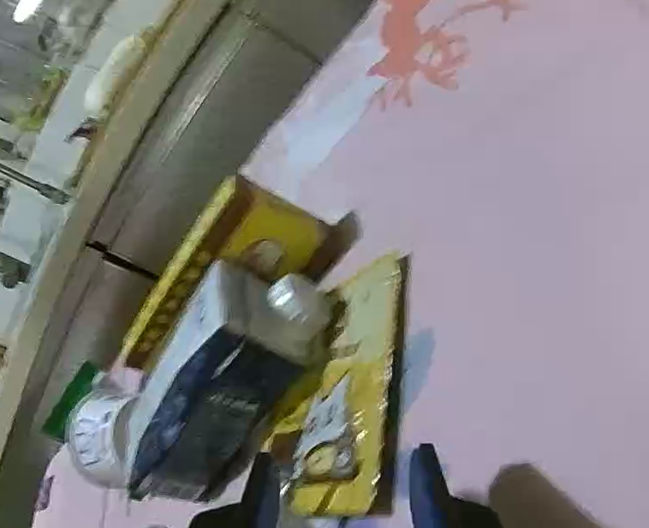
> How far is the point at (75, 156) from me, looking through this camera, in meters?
1.110 m
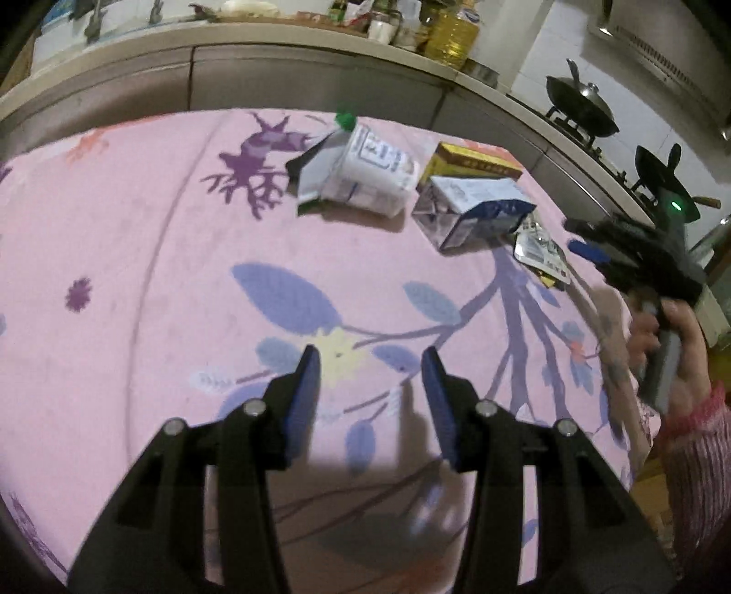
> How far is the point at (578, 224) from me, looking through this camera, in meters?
0.242 m
